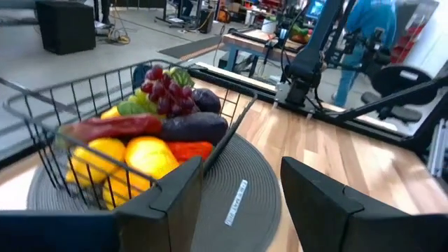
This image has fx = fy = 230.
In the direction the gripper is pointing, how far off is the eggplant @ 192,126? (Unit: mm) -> around 205 mm
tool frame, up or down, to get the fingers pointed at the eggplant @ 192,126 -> down
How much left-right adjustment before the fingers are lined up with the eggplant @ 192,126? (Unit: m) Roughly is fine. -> left: 0.06 m
